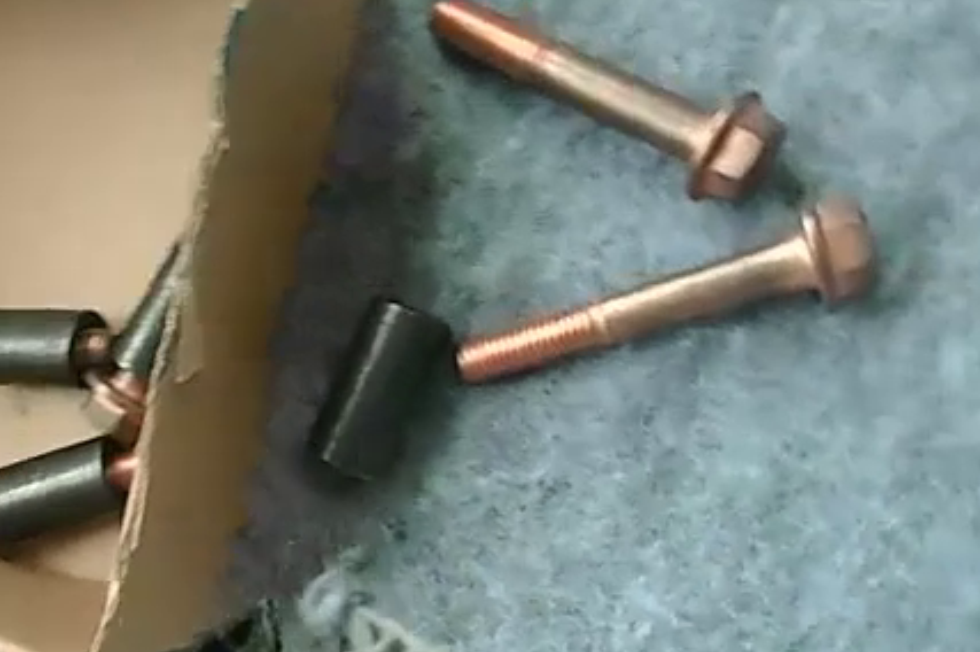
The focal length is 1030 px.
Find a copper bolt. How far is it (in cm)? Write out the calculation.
Pixel: (827, 258)
Endpoints: (535, 369), (870, 236)
Apparent size = √((870 - 535)² + (369 - 236)²) = 360 px
Actual size ≈ 6.2 cm
Depth = focal length × actual size / apparent size = 1030 × 6.2 / 360 = 17.7 cm
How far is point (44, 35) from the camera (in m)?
0.258
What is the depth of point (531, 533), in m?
0.205
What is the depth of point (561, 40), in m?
0.207
